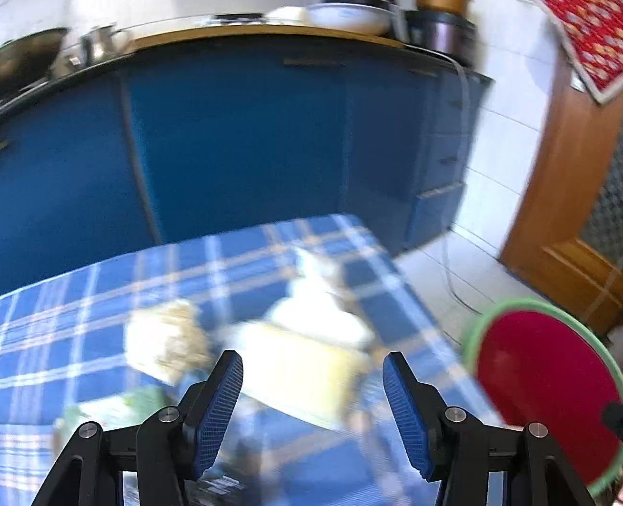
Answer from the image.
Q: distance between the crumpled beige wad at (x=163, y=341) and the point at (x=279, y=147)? I'd say 505 mm.
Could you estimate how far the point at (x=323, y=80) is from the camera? Close to 547 mm.
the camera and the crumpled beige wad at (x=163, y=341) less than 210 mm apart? Yes.
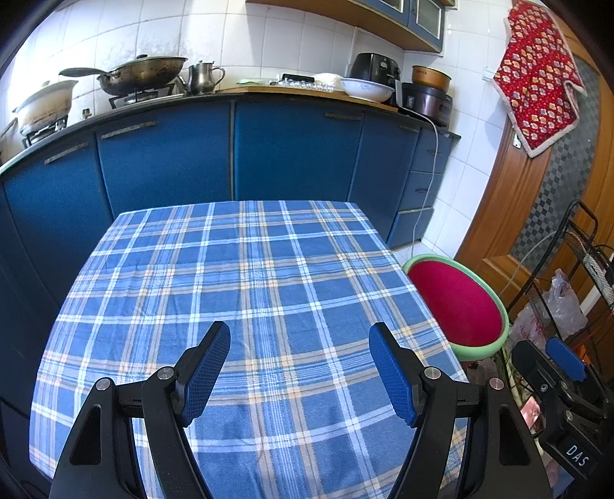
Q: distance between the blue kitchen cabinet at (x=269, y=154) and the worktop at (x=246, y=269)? I'd say 464 mm.
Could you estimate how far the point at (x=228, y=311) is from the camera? Close to 276 mm.
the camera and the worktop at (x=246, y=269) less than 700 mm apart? Yes.
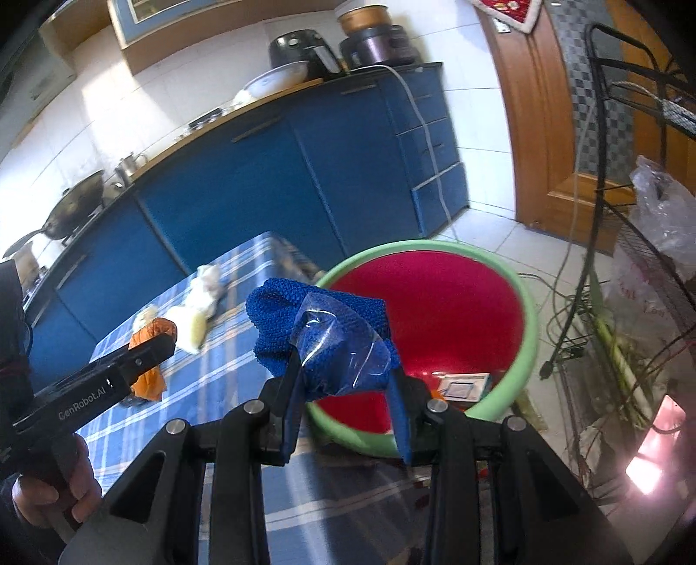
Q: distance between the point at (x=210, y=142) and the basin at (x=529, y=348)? I'd say 754 mm.
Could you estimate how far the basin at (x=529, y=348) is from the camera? Close to 157 mm.
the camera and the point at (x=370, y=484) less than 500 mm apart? Yes.
